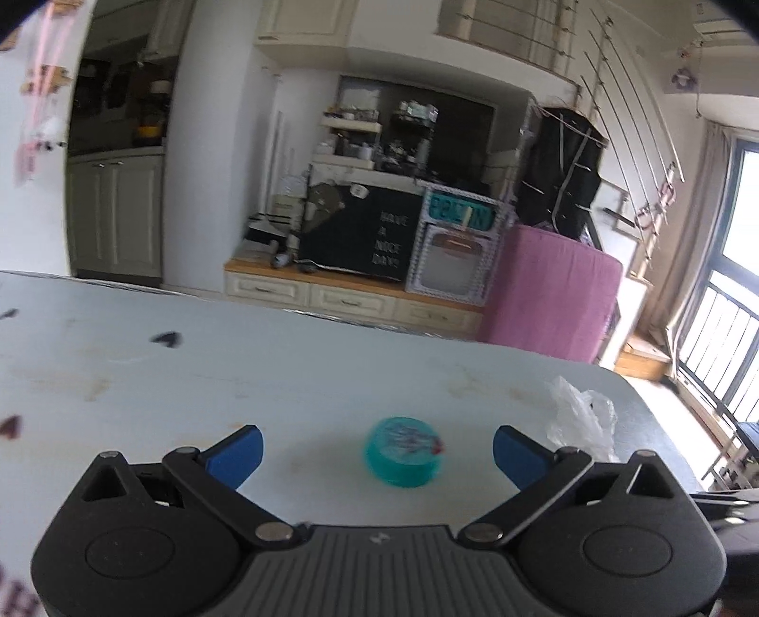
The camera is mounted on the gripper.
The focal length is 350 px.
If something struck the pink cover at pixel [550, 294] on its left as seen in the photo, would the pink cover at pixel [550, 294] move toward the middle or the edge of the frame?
The edge

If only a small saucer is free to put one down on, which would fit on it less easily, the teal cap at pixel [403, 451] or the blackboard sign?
The blackboard sign

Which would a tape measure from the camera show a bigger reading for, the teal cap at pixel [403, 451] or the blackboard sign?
The blackboard sign

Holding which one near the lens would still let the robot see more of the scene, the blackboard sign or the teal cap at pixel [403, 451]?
The teal cap

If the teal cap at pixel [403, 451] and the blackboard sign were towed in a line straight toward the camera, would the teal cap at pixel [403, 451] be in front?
Yes

